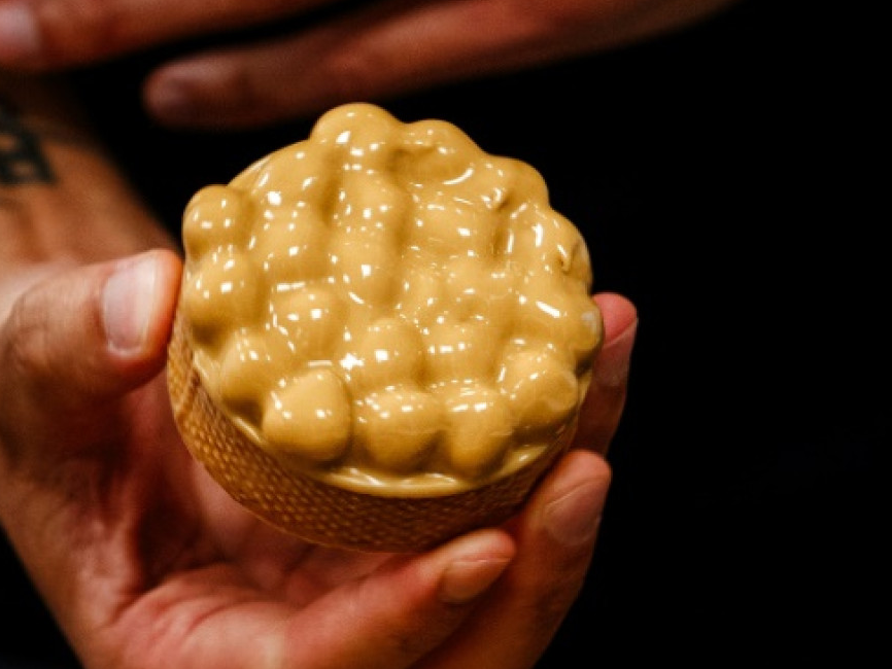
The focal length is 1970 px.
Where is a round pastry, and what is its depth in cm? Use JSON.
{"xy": [379, 332], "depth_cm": 34.4}
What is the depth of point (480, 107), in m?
0.506
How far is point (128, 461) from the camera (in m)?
0.421
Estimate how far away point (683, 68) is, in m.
0.512
